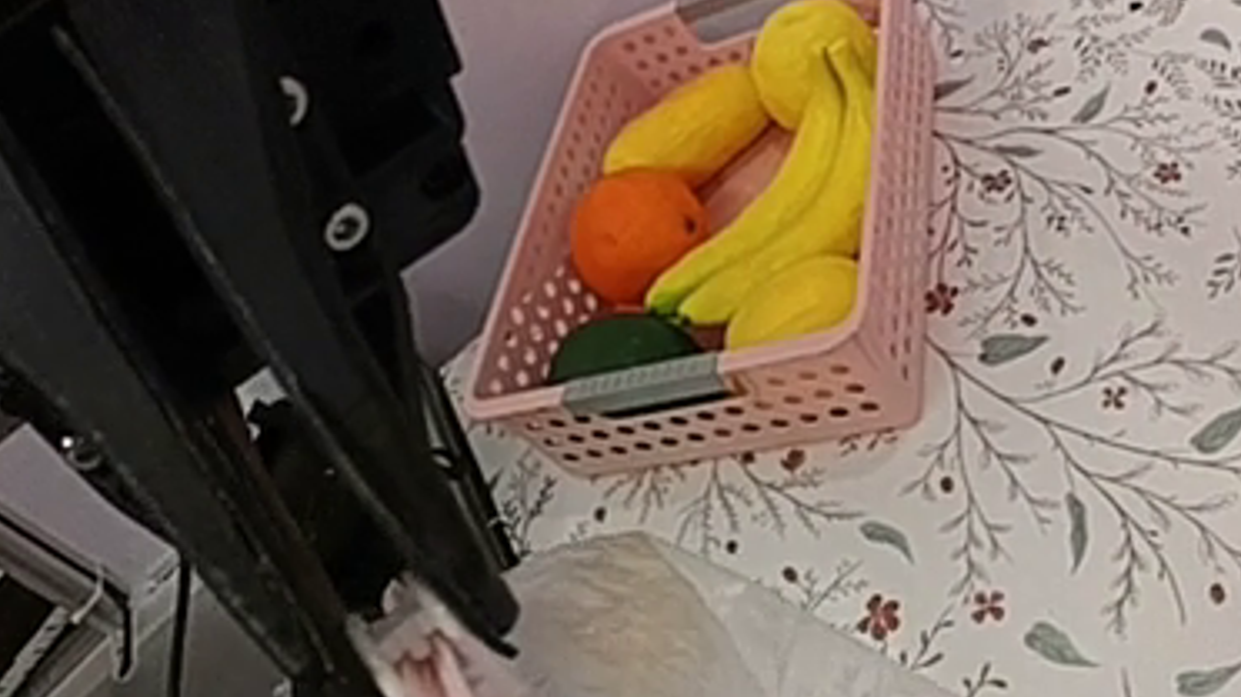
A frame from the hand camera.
### Is the round yellow fruit @ (798, 28) or is the pink basket the farther one from the camera?
The round yellow fruit.

### Depth reading at the round orange?
23.1 inches.

### Looking at the round orange, how wide is it?
2.9 inches.

### What's the straight distance from the pink basket @ (852, 378) over to the round yellow fruit @ (798, 28)?
9.1 inches.

